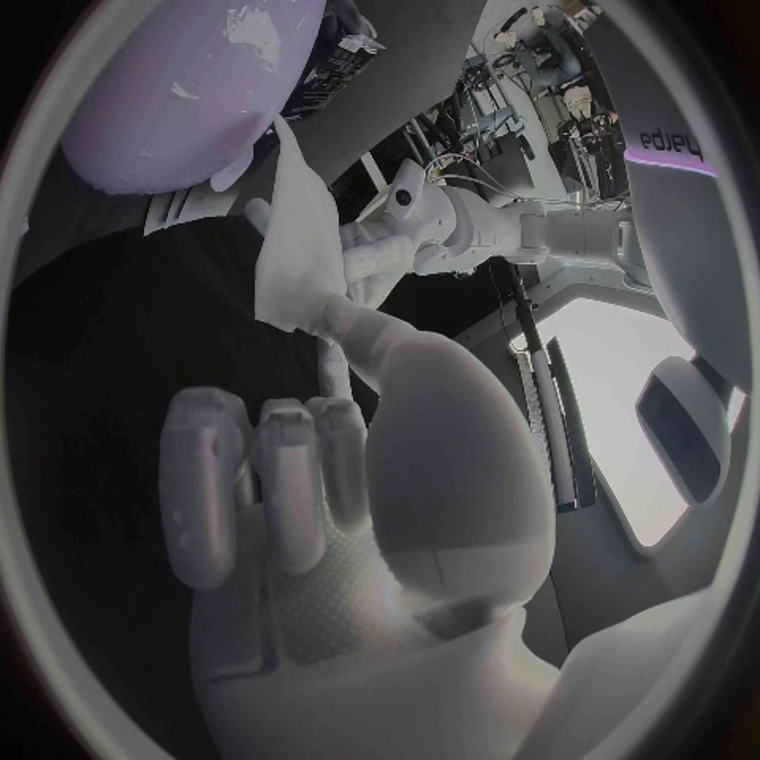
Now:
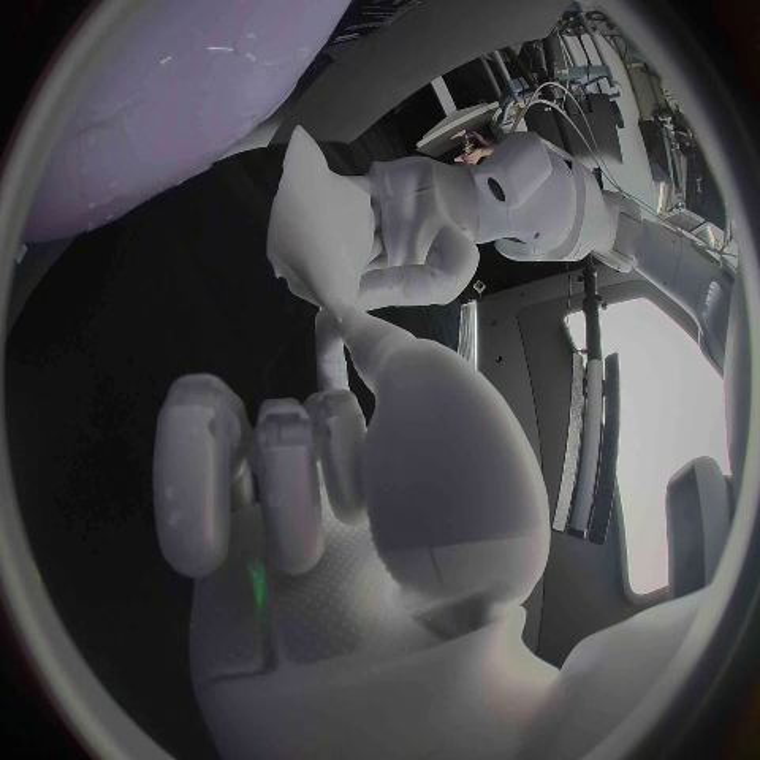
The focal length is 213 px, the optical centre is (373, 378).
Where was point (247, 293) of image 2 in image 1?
[206, 363]
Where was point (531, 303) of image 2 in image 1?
[477, 343]
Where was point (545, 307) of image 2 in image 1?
[490, 342]
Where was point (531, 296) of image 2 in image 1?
[476, 337]
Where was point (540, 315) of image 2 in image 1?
[487, 351]
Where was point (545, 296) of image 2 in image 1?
[489, 333]
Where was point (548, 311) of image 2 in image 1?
[493, 344]
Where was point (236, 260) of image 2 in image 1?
[195, 331]
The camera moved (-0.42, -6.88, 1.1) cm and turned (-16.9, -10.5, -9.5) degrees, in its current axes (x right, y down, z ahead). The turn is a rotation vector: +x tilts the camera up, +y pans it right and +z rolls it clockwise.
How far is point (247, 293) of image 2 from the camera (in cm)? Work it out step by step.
Match in image 1: (206, 363)
Lens distortion: too large to triangulate
Depth ≈ 53.6 cm
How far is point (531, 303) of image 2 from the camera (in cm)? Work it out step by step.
Match in image 1: (477, 343)
Lens distortion: too large to triangulate
Depth ≈ 200.7 cm
